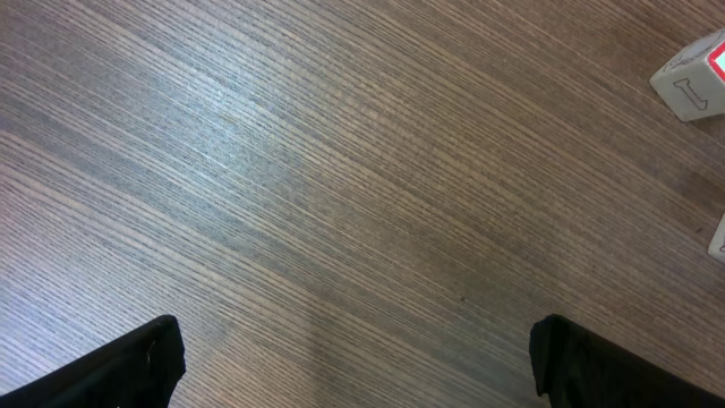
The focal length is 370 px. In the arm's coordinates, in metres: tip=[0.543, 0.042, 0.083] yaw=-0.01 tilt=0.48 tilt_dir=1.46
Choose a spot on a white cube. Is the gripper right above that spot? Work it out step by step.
White cube: pixel (688, 83)
Going straight down, the gripper lands at: (352, 273)
Error right in the picture ≈ 0.161 m
Error up in the picture ≈ 0.096 m
Picture right, in the arm's axes = (cos(yaw), sin(yaw)) = (cos(-0.01), sin(-0.01)) = (1.000, -0.010)
Picture up, in the arm's axes = (-sin(yaw), cos(yaw)) = (0.010, 1.000)
Move = error right × picture right + error up × picture up = 0.161 × (1.000, -0.010) + 0.096 × (0.010, 1.000) = (0.162, 0.094) m
Goal = tip + move = (0.543, 0.042) + (0.162, 0.094) = (0.705, 0.136) m
Distance to move = √(0.162² + 0.094²) = 0.187 m
Lined up (within 0.02 m)? 0.187 ≥ 0.02, so no
